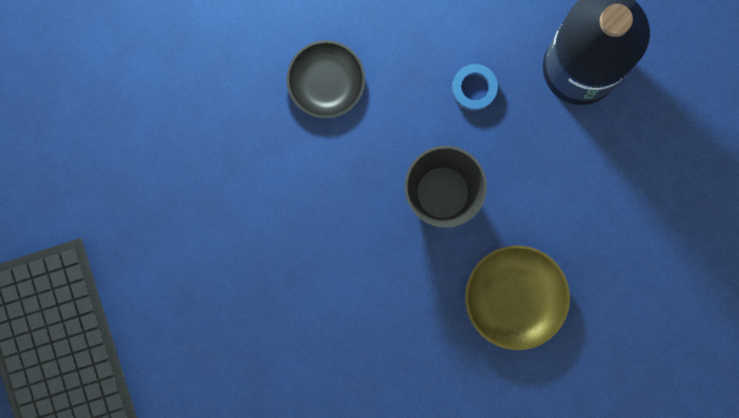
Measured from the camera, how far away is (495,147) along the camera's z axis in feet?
6.927

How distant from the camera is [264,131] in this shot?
2.113 meters

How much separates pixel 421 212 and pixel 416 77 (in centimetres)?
16.6

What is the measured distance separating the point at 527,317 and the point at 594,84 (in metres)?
0.295

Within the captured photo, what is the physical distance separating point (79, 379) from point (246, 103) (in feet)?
1.195

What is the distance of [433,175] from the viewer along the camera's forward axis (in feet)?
6.906

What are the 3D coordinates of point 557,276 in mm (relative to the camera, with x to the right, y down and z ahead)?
(211, 76, 2084)

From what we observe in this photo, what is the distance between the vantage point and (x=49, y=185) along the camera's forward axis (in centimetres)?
210.8

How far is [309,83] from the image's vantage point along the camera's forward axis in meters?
2.113

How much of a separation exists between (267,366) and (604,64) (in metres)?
0.529

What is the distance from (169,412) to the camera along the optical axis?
2.089m

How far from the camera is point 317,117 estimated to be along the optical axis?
209.6 cm

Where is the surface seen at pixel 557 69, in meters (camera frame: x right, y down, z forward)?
(0.203, -0.151, 2.000)

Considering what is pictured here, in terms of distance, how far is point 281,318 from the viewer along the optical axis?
2097 mm
